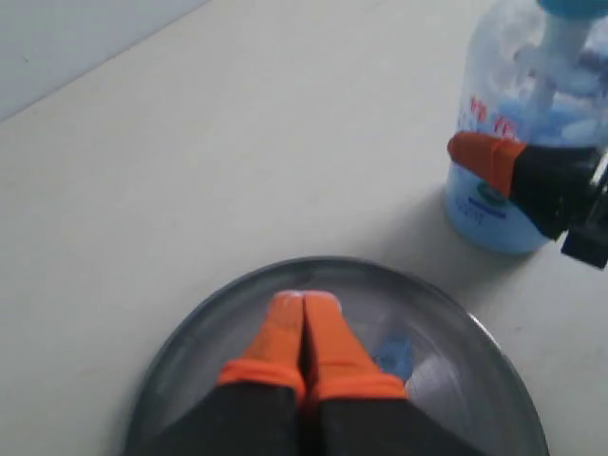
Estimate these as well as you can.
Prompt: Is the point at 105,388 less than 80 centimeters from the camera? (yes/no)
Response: Yes.

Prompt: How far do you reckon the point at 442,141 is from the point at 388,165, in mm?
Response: 54 millimeters.

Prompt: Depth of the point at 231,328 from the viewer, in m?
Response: 0.342 meters.

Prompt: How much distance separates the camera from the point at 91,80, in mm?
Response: 489 millimeters.

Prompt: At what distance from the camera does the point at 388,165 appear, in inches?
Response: 16.0 inches.

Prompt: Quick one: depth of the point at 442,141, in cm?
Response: 41.4 centimeters.

